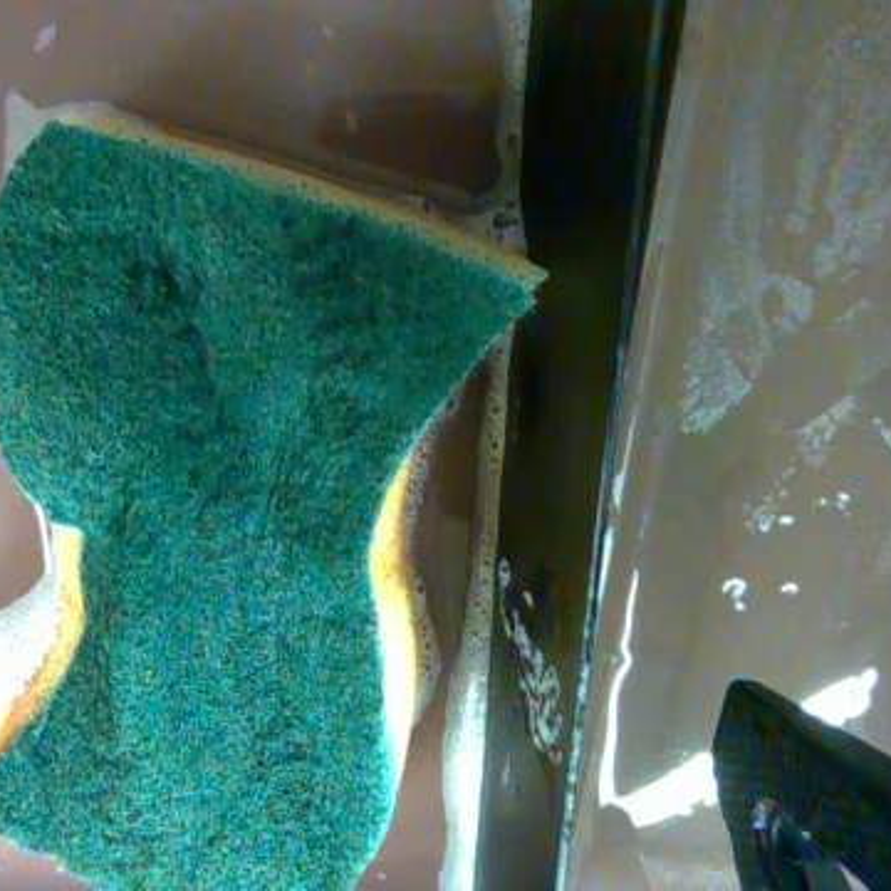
Would the tool's pointing direction hit within 0.04 meters of the sponge seen at (x=236, y=498)?
[a] No [b] Yes
Answer: b
What advance is still needed to bring the fingertips level with the sponge seen at (x=236, y=498)?
[a] 0.09 meters [b] 0.04 meters [c] 0.06 meters [d] 0.02 meters
Answer: d
